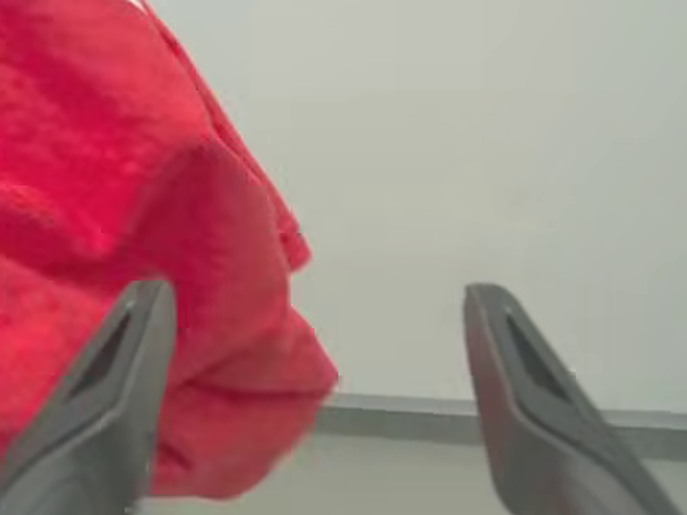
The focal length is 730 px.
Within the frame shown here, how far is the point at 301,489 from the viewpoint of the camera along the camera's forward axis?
33.71 inches

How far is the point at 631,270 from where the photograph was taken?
0.700m

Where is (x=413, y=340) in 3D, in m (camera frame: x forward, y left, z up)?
(0.793, -0.075, -0.089)

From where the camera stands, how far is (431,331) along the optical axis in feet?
2.570

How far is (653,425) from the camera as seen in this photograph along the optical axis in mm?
769

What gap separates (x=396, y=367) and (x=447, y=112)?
0.293 meters

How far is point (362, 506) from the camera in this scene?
2.677ft

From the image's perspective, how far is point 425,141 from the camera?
27.18 inches

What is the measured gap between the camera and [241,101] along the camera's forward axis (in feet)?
2.337

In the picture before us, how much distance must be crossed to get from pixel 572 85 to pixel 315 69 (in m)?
0.225

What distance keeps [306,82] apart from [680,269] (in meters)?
0.384

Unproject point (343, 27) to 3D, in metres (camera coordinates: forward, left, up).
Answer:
(0.657, 0.001, 0.204)

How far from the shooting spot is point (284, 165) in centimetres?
73.2

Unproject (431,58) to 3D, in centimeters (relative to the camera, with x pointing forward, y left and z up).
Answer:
(65.3, -7.5, 17.4)

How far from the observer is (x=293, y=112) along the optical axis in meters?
0.708
